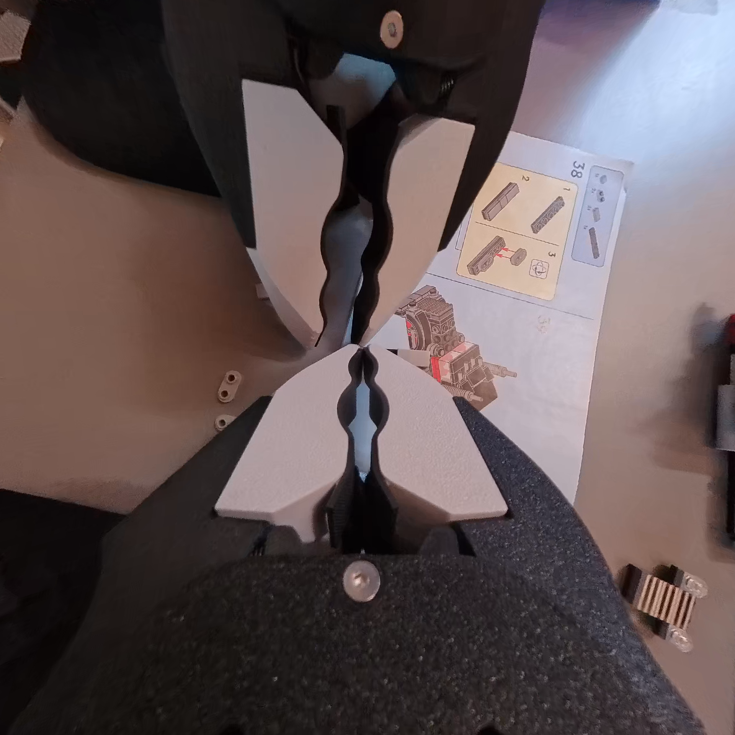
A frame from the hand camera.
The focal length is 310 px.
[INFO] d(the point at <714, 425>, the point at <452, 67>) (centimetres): 21
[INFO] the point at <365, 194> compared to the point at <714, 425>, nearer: point at <365, 194>
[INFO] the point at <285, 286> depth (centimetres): 11
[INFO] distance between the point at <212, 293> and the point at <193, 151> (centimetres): 7
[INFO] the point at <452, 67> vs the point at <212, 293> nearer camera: point at <452, 67>
